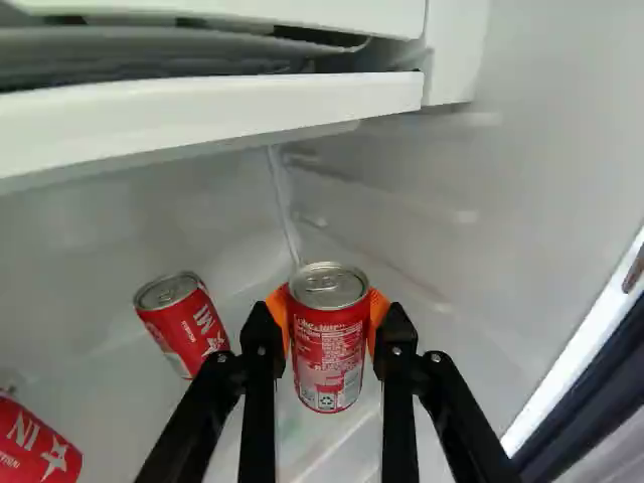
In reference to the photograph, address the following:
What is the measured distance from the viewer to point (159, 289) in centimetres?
22.4

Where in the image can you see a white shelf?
(201, 121)

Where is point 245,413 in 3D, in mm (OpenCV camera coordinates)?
(-35, 65, 96)

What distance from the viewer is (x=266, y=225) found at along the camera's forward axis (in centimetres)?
39.7

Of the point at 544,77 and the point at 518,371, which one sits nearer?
the point at 544,77

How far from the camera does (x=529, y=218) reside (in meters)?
0.14

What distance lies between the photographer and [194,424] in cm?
9.1

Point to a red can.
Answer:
(328, 353)

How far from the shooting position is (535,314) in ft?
0.52

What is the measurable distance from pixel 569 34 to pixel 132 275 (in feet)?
1.43

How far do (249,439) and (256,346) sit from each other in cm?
4.6

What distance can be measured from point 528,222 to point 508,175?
1.20 inches

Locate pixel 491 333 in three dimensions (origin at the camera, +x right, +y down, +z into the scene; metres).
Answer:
(0.127, 0.065, 0.189)

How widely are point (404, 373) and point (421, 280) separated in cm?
12.7

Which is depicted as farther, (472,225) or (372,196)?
(372,196)

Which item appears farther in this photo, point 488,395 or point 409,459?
point 488,395

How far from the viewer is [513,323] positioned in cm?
17.2

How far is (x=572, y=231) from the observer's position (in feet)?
0.41

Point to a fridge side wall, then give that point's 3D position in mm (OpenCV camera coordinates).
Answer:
(564, 152), at (116, -49, 118)

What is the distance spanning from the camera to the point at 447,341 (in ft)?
0.75
